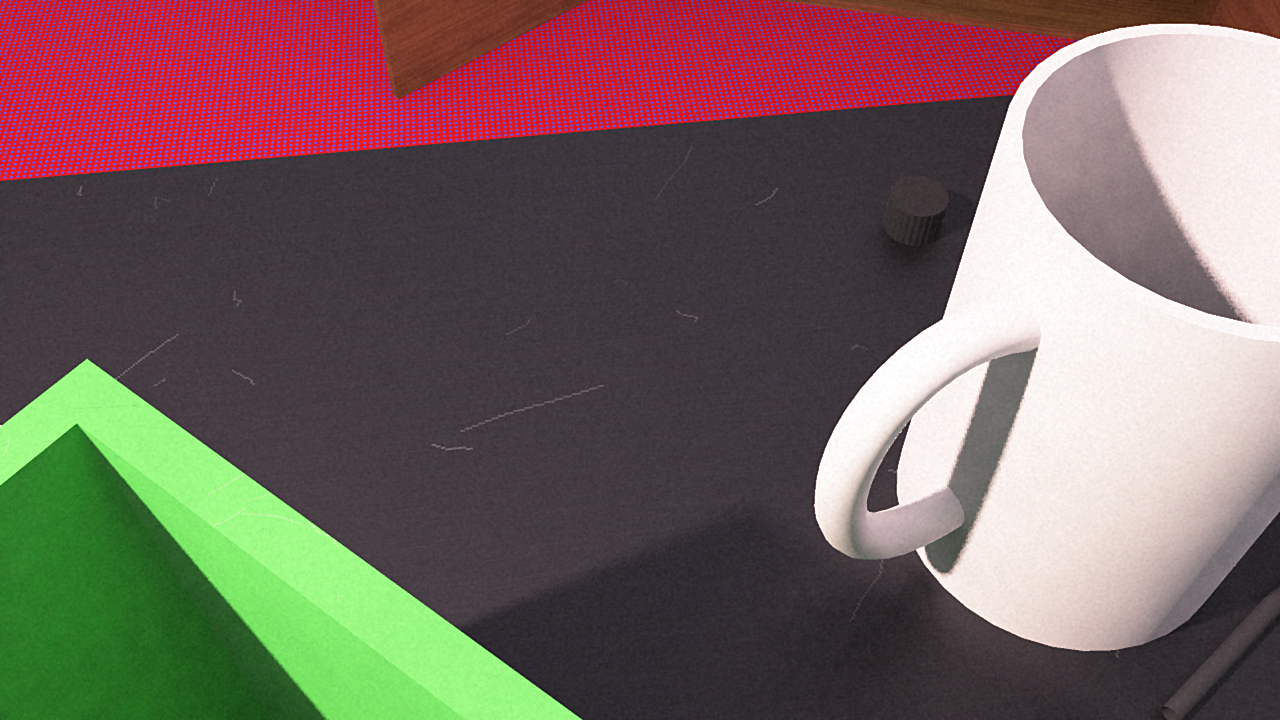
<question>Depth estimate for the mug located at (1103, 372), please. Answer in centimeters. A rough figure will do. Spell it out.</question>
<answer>twenty centimetres</answer>
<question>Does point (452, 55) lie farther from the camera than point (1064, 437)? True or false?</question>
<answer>true</answer>
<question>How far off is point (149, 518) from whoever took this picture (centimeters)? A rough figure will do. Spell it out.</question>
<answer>seventeen centimetres</answer>
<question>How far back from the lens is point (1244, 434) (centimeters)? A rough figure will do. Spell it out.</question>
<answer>twenty centimetres</answer>
